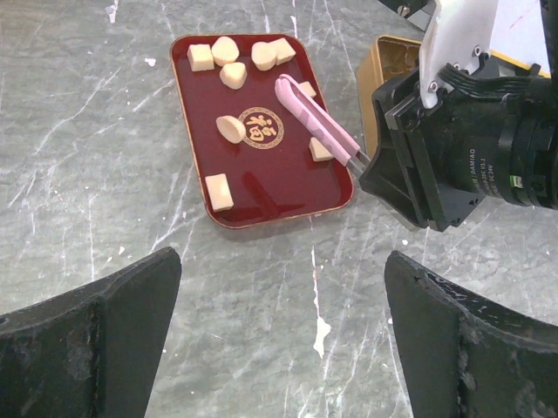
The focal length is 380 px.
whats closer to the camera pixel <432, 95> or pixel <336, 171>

That would be pixel <432, 95>.

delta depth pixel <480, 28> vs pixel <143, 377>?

7.4 cm.

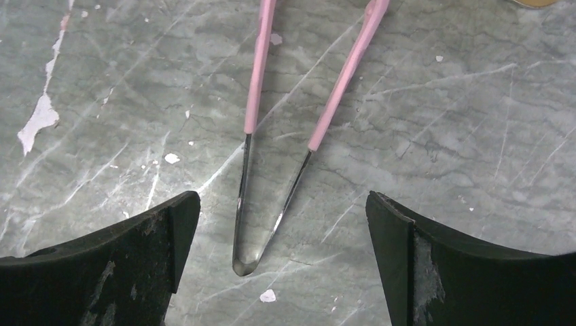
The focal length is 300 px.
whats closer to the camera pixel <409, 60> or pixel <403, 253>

That would be pixel <403, 253>.

